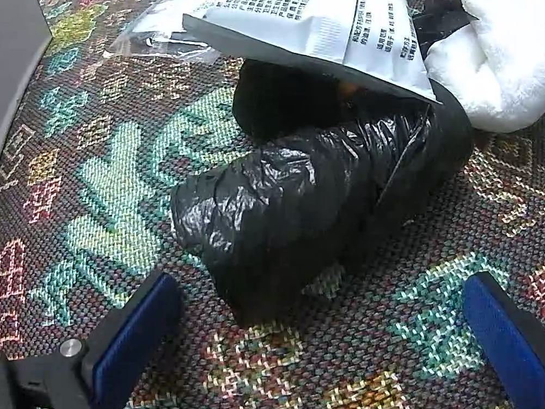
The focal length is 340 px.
The white plush toy would linger in the frame longest under a pan in which direction, left or right?
=> right
Would lifting the white plush toy straight up in the picture leave it on the left side of the image?
=> no
